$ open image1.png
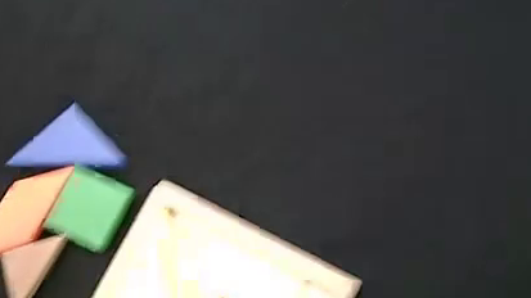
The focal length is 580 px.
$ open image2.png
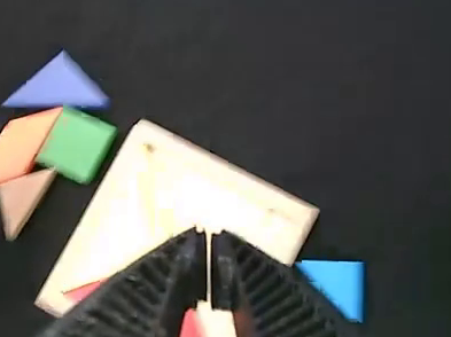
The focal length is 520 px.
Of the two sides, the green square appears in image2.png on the left.
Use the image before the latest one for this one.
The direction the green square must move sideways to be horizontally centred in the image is right.
